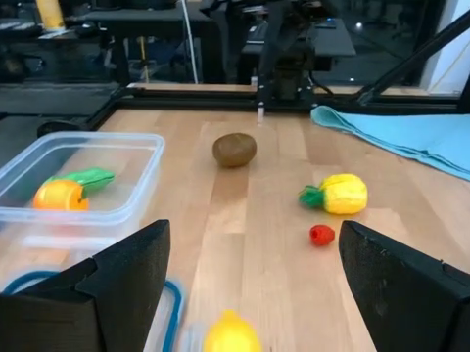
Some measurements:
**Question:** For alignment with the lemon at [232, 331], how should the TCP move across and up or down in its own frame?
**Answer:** 0.7 cm to the left, 12.1 cm down

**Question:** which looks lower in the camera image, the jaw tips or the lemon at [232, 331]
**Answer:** the lemon at [232, 331]

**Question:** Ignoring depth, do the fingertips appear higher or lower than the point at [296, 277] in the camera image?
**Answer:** higher

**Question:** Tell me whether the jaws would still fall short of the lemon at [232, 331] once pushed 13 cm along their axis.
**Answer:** nope

